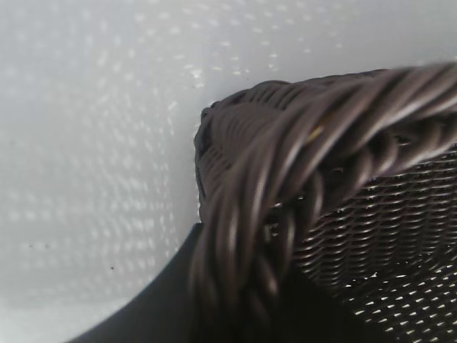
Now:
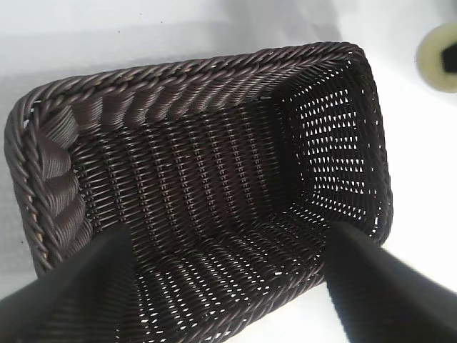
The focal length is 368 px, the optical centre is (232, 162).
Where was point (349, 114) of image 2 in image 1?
out of view
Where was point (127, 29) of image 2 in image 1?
out of view
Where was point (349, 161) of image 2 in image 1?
out of view
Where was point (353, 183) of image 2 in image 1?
out of view
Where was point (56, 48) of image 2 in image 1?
out of view
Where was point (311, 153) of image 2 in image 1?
out of view
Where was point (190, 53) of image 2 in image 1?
out of view
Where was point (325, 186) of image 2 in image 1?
out of view
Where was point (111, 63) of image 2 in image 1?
out of view
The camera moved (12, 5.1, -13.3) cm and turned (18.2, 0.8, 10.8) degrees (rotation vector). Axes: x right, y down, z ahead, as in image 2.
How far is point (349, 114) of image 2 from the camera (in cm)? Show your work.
In image 1: out of view, so can't triangulate
Depth ≈ 33.5 cm
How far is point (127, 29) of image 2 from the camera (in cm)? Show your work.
In image 1: out of view, so can't triangulate
Depth ≈ 33.7 cm
